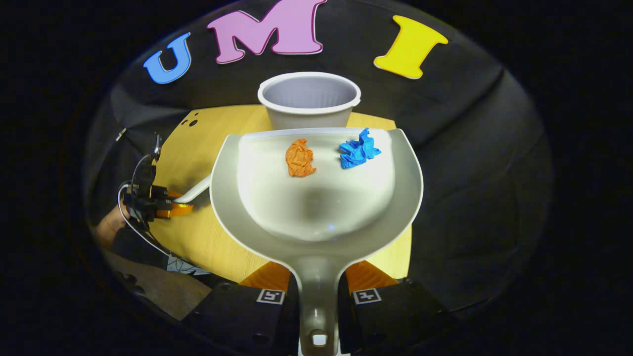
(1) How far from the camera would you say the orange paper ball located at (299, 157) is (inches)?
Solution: 7.0 in
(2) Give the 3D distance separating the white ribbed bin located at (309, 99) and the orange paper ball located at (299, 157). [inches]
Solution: 14.0 in
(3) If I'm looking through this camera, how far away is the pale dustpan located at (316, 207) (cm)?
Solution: 16.6 cm
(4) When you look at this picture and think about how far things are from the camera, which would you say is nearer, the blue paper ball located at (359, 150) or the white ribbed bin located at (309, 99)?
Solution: The blue paper ball
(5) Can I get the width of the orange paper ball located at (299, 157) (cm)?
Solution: 3.3 cm
